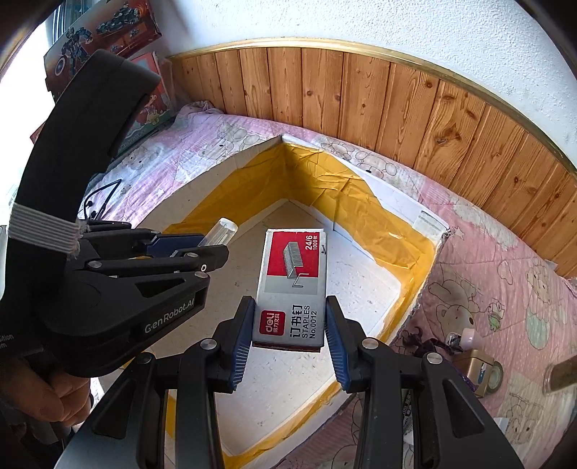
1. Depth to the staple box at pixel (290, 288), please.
Approx. 11.6 cm.
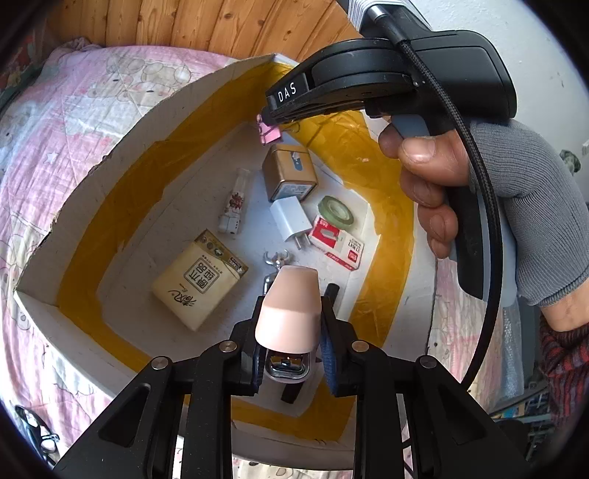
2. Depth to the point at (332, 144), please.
Approx. 27.0 cm.
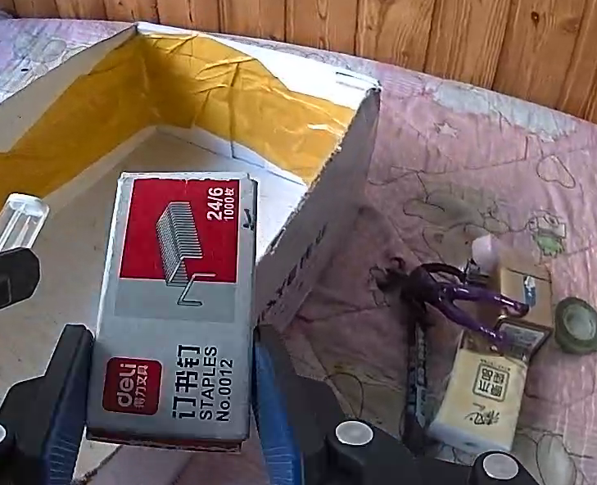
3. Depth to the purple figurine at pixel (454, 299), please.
Approx. 33.9 cm.
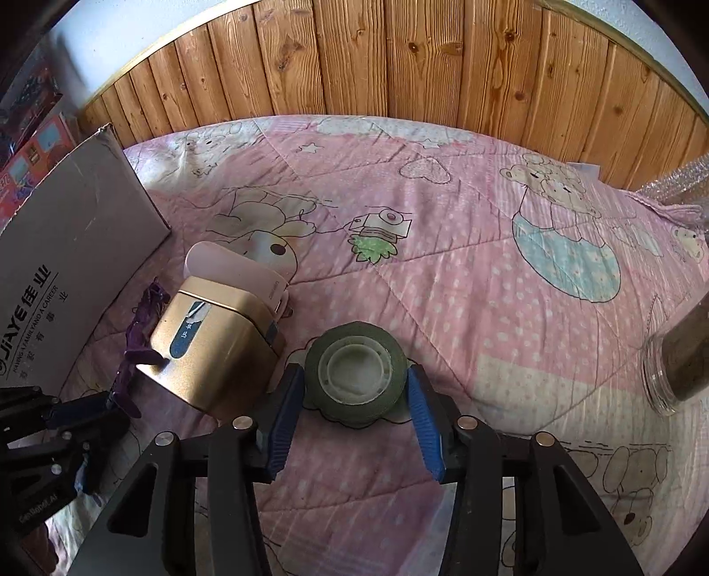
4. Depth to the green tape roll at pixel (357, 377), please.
Approx. 12.1 cm.
